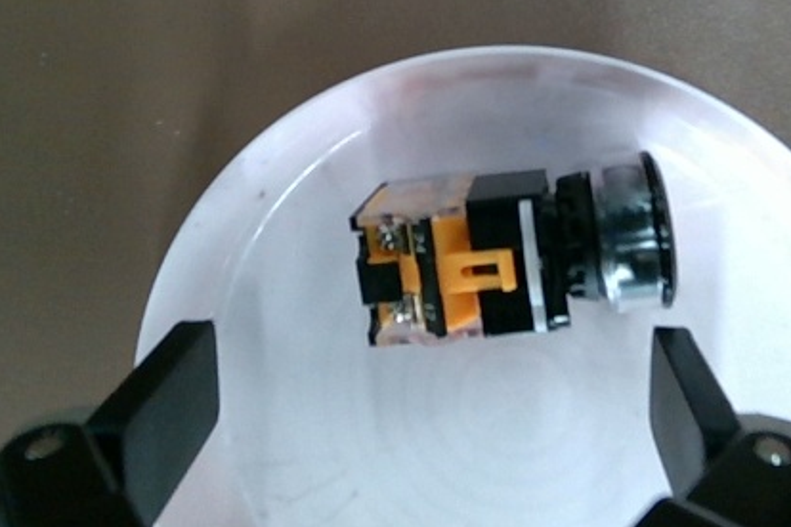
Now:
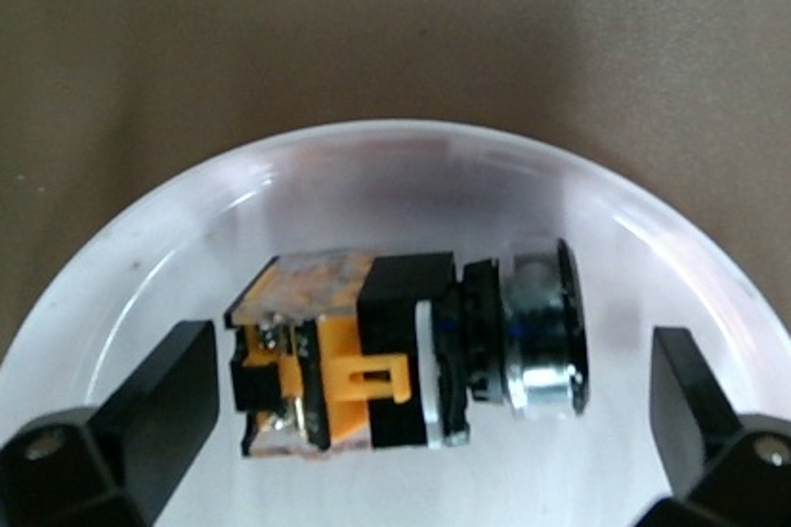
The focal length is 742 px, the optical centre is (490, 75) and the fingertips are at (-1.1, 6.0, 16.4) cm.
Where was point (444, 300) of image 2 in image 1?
[544, 199]
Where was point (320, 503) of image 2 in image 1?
[438, 385]
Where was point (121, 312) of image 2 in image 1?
[252, 237]
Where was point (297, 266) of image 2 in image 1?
[404, 188]
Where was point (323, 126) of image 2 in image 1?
[421, 57]
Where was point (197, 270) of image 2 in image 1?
[315, 198]
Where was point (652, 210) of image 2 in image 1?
[729, 121]
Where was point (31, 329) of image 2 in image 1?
[177, 252]
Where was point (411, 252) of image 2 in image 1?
[507, 171]
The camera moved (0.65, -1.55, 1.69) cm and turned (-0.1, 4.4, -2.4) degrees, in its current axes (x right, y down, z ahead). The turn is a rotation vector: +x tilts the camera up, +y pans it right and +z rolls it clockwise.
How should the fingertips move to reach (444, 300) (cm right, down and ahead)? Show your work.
In image 1: (544, 199)
Lens distortion: small
With the camera's turn undone = (544, 199) rotated by (0.1, -4.4, 2.4) degrees = (482, 198)
Parallax in y = 198 - 300 = -102 px
Pixels from centre = 198 - 75 = 123 px
Depth = (focal length * move down - pixels from centre * move ahead) / parallax = (742 * (-1.55) - 123 * 1.69) / (-102) = (-1150.1 - 207.87) / (-102) = -1357.97 / (-102) = 13.3 cm
Right of the camera = (x - centre x) * depth / focal length = (444 - 490) * 13.3 / 742 = -0.8 cm
Down from the camera = (y - centre y) * depth / focal length = (300 - 75) * 13.3 / 742 = 4.0 cm
From the fingertips = (right, down, depth) - fingertips = (-0.8, 4.0, 13.3) - (-1.1, 6.0, 16.4) = (0.3, -2.0, -3.1) cm
Between the fingers? no
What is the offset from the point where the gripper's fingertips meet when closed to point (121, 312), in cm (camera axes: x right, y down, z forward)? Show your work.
In image 1: (252, 237)
Lens distortion: small
With the camera's turn undone = (252, 237) rotated by (0.1, -4.4, 2.4) degrees = (181, 229)
Parallax in y = 229 - 312 = -83 px
Pixels from centre = 229 - 75 = 154 px
Depth = (focal length * move down - pixels from centre * move ahead) / parallax = (742 * (-1.55) - 154 * 1.69) / (-83) = (-1150.1 - 260.26) / (-83) = -1410.36 / (-83) = 17.0 cm
Right of the camera = (x - centre x) * depth / focal length = (121 - 490) * 17.0 / 742 = -8.5 cm
Down from the camera = (y - centre y) * depth / focal length = (312 - 75) * 17.0 / 742 = 5.4 cm
From the fingertips = (right, down, depth) - fingertips = (-8.5, 5.4, 17.0) - (-1.1, 6.0, 16.4) = (-7.4, -0.6, 0.6) cm
Between the fingers? no
